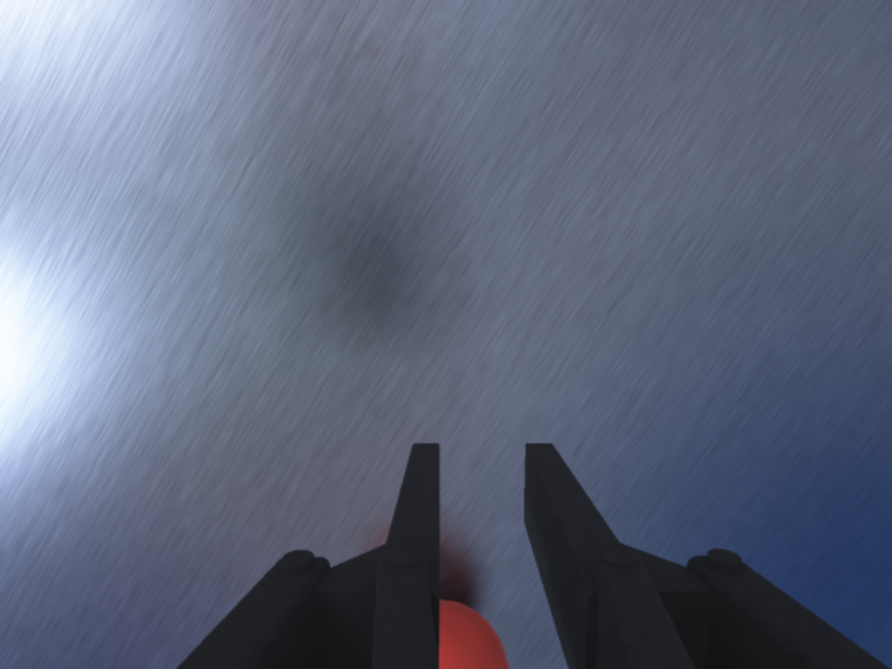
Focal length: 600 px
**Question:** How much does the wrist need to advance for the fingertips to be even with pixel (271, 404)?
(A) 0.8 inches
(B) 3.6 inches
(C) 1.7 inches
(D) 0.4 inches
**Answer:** (B) 3.6 inches

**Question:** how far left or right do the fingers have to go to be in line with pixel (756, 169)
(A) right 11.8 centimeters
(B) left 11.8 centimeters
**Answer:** (A) right 11.8 centimeters

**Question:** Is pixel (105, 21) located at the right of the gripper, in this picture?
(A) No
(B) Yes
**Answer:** (A) No

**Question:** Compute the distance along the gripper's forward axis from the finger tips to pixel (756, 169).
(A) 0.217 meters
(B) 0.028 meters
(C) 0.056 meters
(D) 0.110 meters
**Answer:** (D) 0.110 meters

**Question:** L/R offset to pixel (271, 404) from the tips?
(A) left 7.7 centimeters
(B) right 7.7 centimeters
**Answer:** (A) left 7.7 centimeters

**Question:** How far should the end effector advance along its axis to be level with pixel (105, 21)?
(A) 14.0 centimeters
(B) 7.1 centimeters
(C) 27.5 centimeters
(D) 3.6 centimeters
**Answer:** (B) 7.1 centimeters

